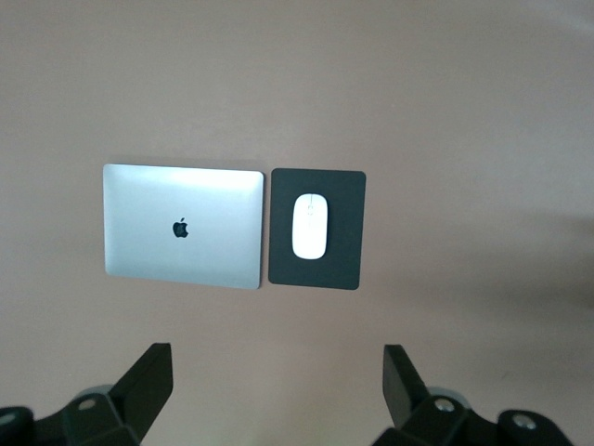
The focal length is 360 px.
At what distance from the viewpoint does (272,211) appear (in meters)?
0.639

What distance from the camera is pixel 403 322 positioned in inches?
25.06

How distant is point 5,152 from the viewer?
0.687 m

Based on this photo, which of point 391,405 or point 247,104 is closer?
point 391,405

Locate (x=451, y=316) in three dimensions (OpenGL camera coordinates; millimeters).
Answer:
(265, -156, -625)

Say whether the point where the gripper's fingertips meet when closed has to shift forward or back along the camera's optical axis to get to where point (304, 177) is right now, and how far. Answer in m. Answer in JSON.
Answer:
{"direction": "forward", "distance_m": 0.460}

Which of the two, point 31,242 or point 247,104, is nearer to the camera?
point 247,104

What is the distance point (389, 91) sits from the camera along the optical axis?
59.0 cm

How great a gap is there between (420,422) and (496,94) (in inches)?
24.10

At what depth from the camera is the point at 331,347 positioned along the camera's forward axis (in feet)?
2.159

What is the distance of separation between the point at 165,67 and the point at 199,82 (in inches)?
2.63

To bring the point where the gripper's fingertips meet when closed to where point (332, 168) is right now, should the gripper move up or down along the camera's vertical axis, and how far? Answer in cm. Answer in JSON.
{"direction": "up", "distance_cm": 16.2}

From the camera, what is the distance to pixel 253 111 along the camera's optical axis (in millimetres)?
621

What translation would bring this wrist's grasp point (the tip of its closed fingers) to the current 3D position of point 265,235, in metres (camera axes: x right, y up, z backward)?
(-0.051, 0.047, -0.482)

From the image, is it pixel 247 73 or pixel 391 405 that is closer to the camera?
pixel 391 405

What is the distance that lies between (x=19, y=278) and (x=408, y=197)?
0.772 meters

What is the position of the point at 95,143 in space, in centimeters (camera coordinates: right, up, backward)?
(-38.0, 15.5, -66.3)

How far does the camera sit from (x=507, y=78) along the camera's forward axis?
567mm

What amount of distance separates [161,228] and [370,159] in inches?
15.57

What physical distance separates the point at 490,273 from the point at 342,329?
27.1 centimetres

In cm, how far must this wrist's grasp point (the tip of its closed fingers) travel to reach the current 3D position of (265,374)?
56.3

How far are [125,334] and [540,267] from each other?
768 millimetres

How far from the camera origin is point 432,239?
612 mm

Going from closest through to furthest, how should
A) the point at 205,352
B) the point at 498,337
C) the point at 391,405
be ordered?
the point at 391,405 < the point at 498,337 < the point at 205,352

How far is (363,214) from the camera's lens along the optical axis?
62.1 centimetres

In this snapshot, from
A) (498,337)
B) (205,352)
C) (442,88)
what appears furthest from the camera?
(205,352)

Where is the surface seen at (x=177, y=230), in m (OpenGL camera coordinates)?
(-0.224, -0.007, -0.658)
